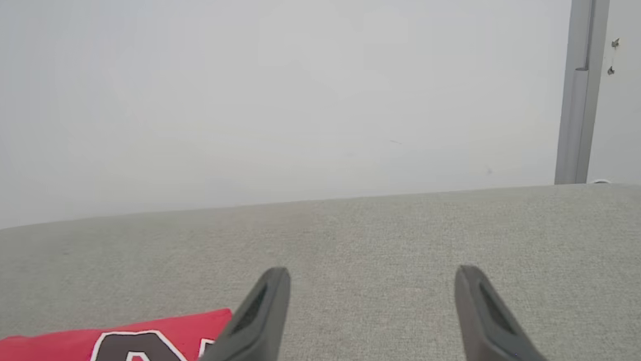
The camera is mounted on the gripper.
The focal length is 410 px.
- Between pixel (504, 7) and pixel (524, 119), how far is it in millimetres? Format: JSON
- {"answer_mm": 165}
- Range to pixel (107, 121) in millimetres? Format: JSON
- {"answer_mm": 751}
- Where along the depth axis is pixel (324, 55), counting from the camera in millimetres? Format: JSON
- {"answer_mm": 635}
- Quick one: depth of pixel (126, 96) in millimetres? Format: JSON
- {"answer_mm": 725}
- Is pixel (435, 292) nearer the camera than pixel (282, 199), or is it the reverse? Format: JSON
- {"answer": "pixel (435, 292)"}
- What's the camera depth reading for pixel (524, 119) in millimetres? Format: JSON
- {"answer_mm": 608}
